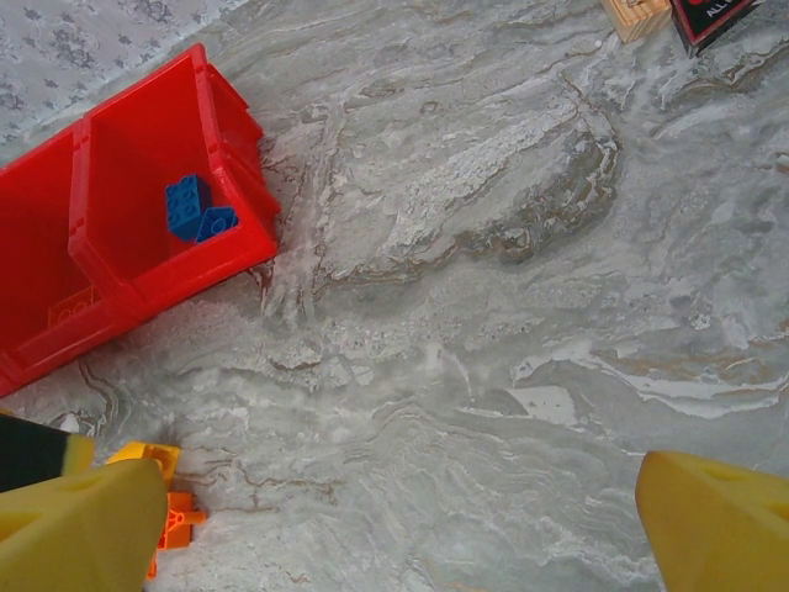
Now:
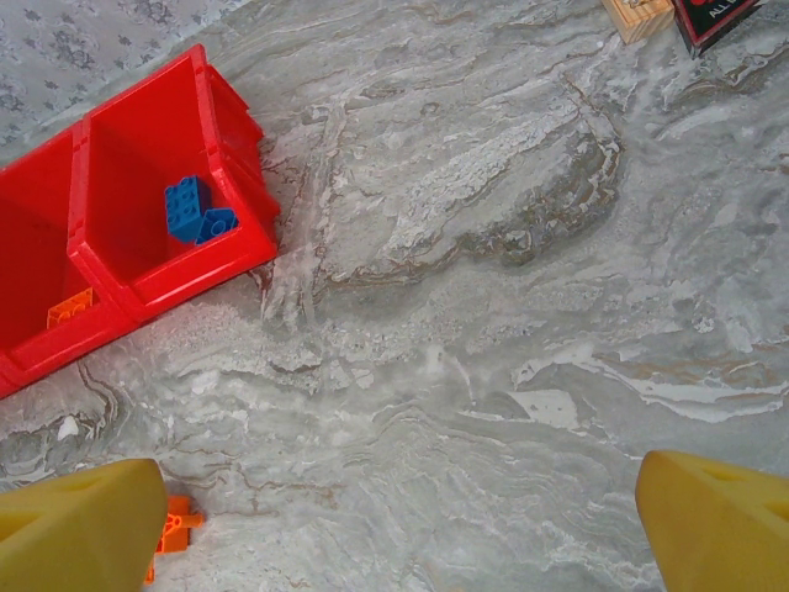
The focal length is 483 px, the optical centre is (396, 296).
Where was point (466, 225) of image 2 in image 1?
[465, 223]
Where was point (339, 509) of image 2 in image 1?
[339, 506]
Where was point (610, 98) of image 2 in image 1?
[608, 96]
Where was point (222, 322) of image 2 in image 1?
[222, 320]
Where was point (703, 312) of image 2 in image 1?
[699, 309]
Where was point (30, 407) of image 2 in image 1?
[31, 405]
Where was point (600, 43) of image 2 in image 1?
[599, 42]
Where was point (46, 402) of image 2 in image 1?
[47, 400]
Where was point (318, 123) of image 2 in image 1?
[318, 122]
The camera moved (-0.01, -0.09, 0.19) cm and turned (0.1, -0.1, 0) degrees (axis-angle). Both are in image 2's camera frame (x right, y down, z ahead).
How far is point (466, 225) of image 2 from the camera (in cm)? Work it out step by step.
Same point in image 1: (465, 223)
Lens distortion: small
With the camera's turn undone = (465, 223) rotated by (-0.1, 0.1, 0) degrees = (466, 224)
Parallax in y = 224 - 225 = -1 px, too small to triangulate
Depth by eye ≈ 31.3 cm
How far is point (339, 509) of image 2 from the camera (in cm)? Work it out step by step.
Same point in image 1: (339, 506)
Lens distortion: small
With the camera's turn undone = (339, 506) rotated by (-0.1, 0.1, 0) degrees = (340, 507)
Parallax in y = 507 - 509 = -2 px, too small to triangulate
Depth by eye ≈ 27.3 cm
